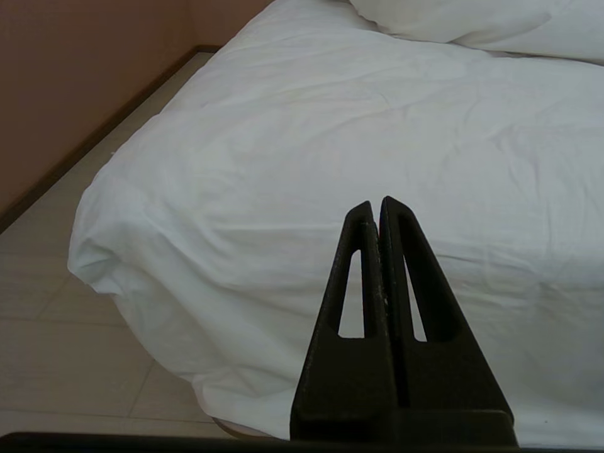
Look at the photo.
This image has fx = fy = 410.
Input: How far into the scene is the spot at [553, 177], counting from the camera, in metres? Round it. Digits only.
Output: 0.35
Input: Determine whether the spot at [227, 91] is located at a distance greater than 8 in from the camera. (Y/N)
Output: Y
